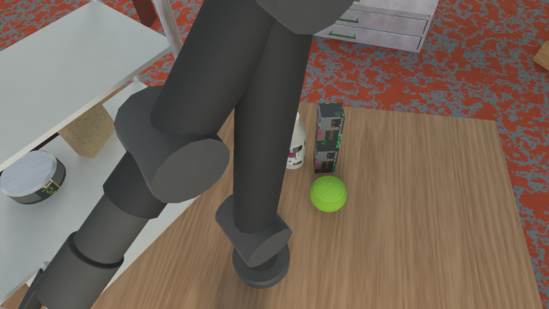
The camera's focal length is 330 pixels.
[request] How much is the distance from the can seen at <33, 177> to the spot at pixel <209, 203>, in cm? Return JSON.
[reply] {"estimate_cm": 31.1}
[request] Taking 40 cm as the threshold, is the can seen at <33, 177> beyond it from the camera? Return JSON.
[reply] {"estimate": true}
[request] Work out which of the spot at pixel <113, 132> and the spot at pixel <52, 119> is closer to the camera. Return JSON.
[reply] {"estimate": "spot at pixel <52, 119>"}
[request] How far off is the box seen at <89, 131> from whoever took this picture, in cm? Return JSON.
[reply] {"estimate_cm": 54.2}
[request] Is it the spot at pixel <87, 246> or the spot at pixel <182, 230> that's farther from the camera? Return JSON.
[reply] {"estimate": "spot at pixel <182, 230>"}
[request] Judging from the image, how far is the box seen at <89, 131> from the spot at pixel <87, 246>, in cm? Return JSON.
[reply] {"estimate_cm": 29.1}
